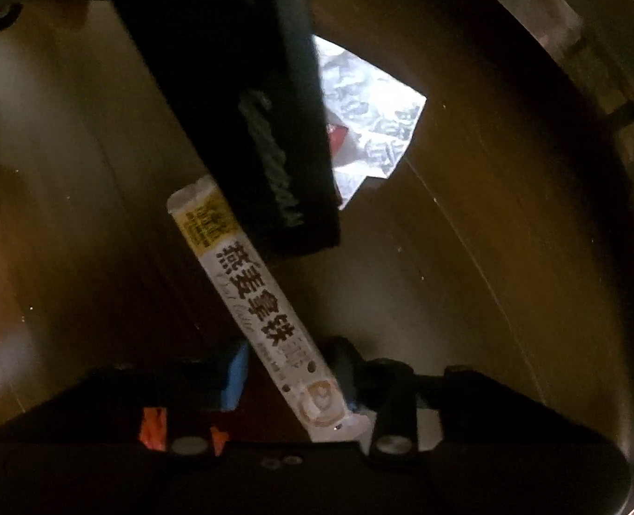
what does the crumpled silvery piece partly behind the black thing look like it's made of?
It looks like metallic foil.
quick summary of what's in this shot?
A dim view from a gripper camera of a dark brown curved-edge surface with a white stick sachet, a shiny silver wrapper and a black object with lettering on it.
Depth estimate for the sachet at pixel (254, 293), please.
15.2 cm
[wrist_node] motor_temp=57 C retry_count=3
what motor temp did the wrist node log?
It logged 57 C.
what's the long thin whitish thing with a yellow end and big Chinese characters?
It's a stick sachet labelled as oat latte.
